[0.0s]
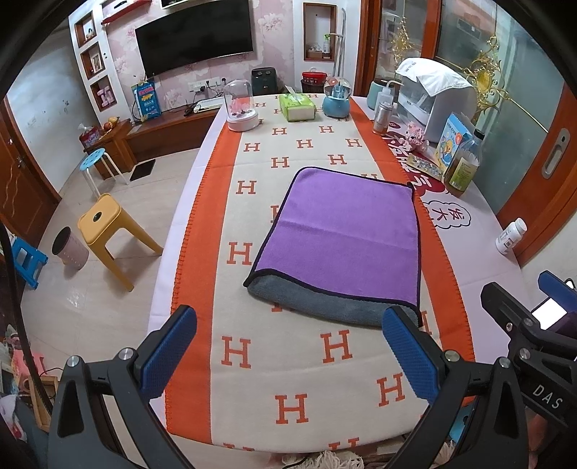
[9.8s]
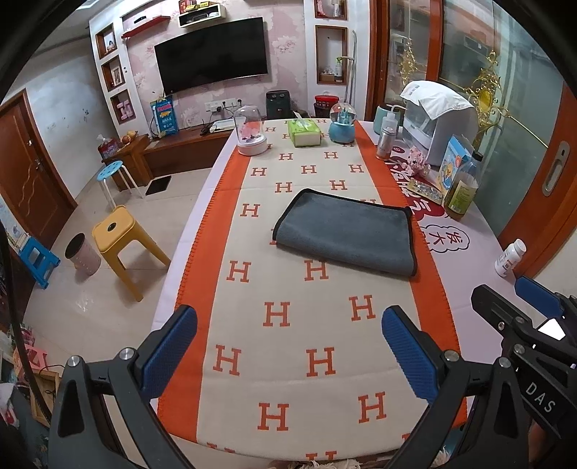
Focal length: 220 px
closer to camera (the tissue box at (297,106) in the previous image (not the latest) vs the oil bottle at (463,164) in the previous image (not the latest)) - The oil bottle
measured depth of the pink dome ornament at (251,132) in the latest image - 680 mm
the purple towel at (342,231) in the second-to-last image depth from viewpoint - 407 mm
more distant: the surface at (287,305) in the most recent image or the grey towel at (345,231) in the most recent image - The grey towel at (345,231) in the most recent image
